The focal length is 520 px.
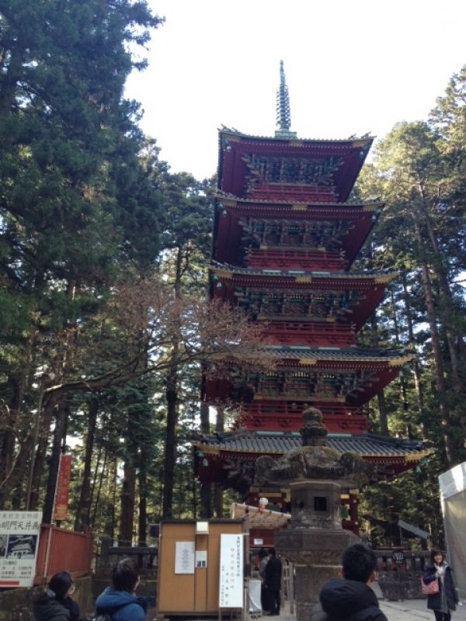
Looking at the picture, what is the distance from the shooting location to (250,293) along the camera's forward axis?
17969 mm

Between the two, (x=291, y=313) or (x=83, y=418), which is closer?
(x=291, y=313)

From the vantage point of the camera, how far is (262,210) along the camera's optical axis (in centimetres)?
1869

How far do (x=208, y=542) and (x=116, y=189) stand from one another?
11265 millimetres

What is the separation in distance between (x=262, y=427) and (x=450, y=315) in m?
10.1

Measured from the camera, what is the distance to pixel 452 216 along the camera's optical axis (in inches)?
982

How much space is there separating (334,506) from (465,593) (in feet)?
17.8

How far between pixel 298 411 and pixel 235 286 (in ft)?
15.4

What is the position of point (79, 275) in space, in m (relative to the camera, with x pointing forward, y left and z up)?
(12.04, 3.58, 0.82)

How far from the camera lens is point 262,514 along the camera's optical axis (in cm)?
1152

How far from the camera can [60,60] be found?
1224 centimetres

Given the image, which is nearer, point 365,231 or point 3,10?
point 3,10

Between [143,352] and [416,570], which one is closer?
[143,352]

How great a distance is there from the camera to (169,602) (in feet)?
26.9

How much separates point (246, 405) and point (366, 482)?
27.9 ft

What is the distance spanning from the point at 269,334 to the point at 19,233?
870 centimetres

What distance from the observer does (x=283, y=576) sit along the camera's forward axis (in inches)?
461

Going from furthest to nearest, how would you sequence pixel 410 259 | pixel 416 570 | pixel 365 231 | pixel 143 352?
pixel 410 259 > pixel 365 231 > pixel 416 570 > pixel 143 352

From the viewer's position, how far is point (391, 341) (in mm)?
28094

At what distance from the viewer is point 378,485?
75.4 ft

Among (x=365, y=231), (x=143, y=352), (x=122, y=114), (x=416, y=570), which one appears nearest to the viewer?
(x=143, y=352)

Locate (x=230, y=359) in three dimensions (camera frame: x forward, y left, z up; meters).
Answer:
(14.49, 0.08, -1.38)

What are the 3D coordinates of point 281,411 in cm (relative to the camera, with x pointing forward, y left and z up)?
(1623, -153, -319)
